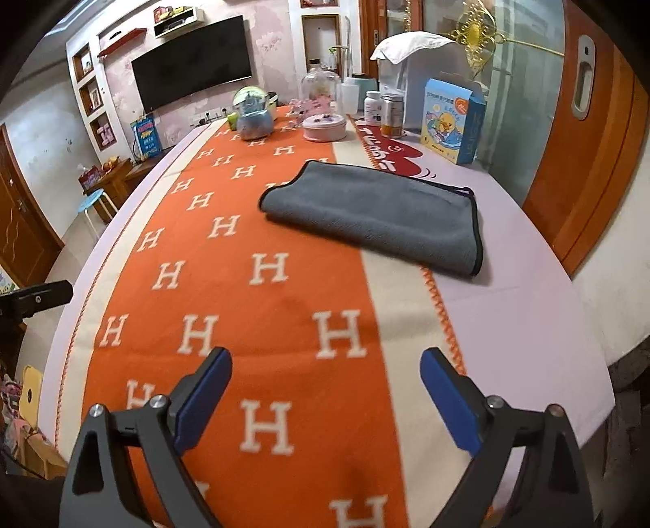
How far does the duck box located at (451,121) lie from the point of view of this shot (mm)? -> 390
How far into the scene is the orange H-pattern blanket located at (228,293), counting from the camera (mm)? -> 268
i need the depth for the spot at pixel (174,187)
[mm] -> 461
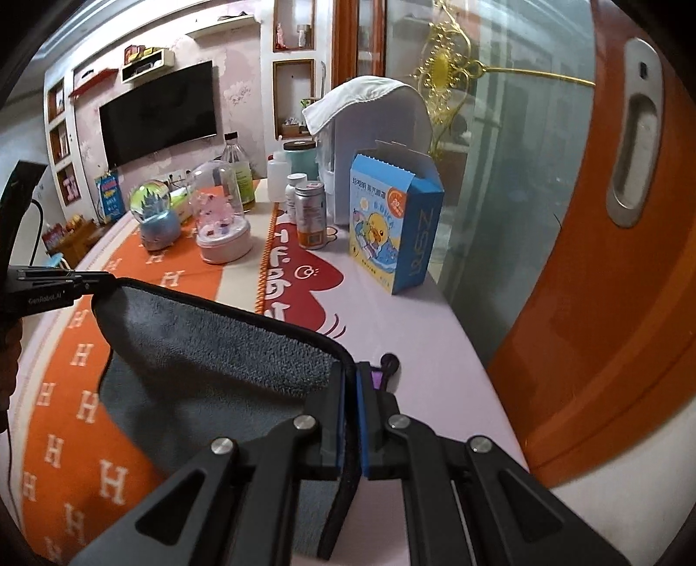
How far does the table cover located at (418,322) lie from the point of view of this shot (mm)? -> 342
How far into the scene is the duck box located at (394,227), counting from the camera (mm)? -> 320
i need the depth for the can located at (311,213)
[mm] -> 423
